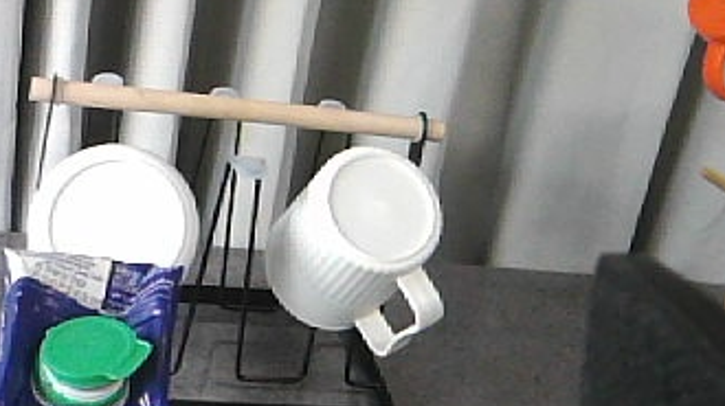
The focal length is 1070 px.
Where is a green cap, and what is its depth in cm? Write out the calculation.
Pixel: (91, 358)
Edges: (35, 356), (140, 369)
Span in pixels = sqrt((140 - 35)^2 + (369 - 356)^2) = 106 px
Physical span ≈ 3.4 cm
Distance = focal length * physical span / span in pixels = 1070 * 3.4 / 106 = 34.3 cm
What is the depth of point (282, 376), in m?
0.680
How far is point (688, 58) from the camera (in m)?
0.854
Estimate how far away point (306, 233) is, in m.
0.609
